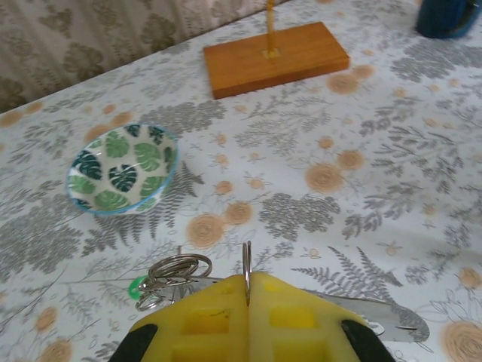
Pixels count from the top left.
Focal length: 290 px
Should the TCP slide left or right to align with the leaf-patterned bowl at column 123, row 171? left
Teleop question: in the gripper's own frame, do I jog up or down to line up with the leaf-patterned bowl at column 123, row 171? down
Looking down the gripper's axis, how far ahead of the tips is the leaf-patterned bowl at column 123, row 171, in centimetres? 26.4
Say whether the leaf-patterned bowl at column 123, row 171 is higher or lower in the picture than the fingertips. higher
